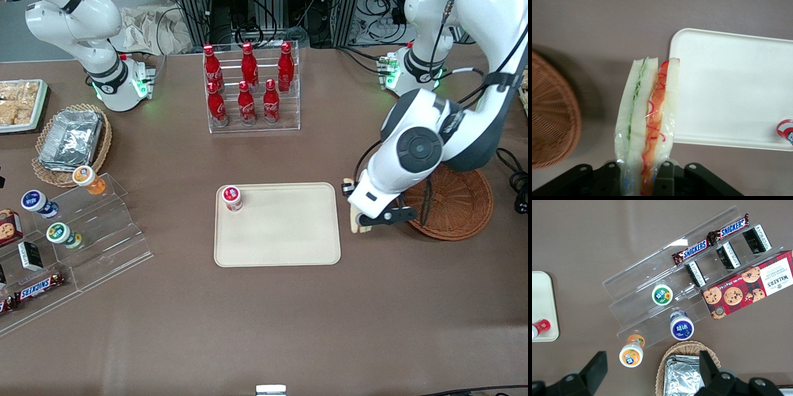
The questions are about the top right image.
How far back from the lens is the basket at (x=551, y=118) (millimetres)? The range from the camera to the basket at (x=551, y=118) is 374 mm.
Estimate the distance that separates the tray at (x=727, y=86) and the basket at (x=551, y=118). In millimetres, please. Taking depth into account, the tray at (x=727, y=86) and the basket at (x=551, y=118) are 422 mm apart.
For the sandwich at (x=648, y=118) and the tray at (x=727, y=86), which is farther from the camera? From the camera's viewpoint, the farther of the sandwich at (x=648, y=118) and the tray at (x=727, y=86) is the tray.
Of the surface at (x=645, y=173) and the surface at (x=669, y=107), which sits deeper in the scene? Between the surface at (x=645, y=173) and the surface at (x=669, y=107), the greater distance from the camera belongs to the surface at (x=669, y=107).
